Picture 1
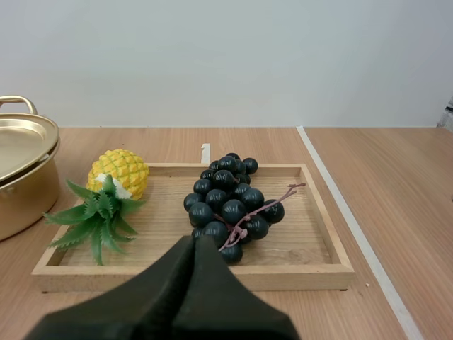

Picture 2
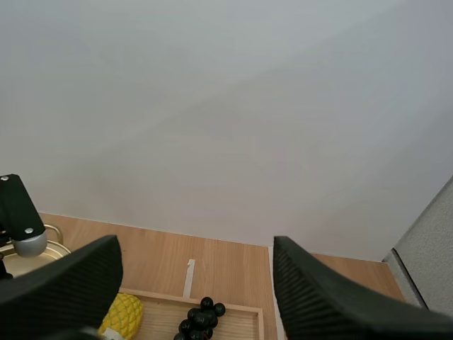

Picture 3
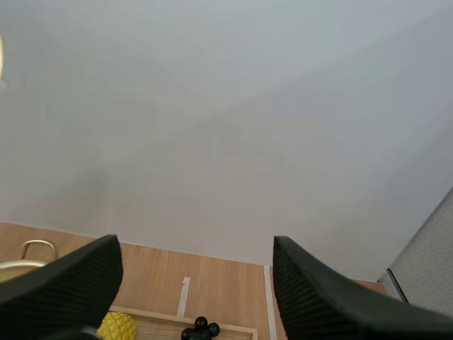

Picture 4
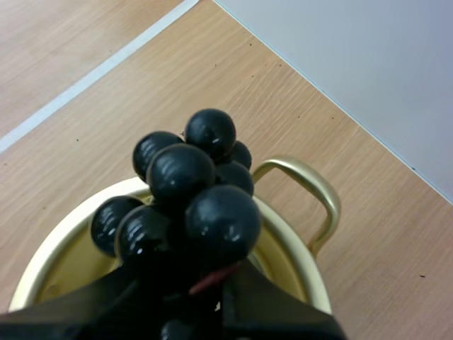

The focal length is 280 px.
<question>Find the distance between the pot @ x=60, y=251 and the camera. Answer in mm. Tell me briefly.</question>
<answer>About 152 mm.</answer>
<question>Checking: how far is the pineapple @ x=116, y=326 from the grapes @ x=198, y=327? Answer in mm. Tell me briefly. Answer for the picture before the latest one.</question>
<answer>Around 122 mm, point to point.</answer>
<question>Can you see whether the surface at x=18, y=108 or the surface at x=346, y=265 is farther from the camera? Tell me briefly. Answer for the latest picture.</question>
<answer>The more distant is the surface at x=18, y=108.</answer>
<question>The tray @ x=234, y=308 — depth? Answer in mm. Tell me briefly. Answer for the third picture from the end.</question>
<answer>I'd say 448 mm.</answer>
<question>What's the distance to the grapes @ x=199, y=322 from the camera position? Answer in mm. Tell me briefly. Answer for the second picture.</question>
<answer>Around 387 mm.</answer>
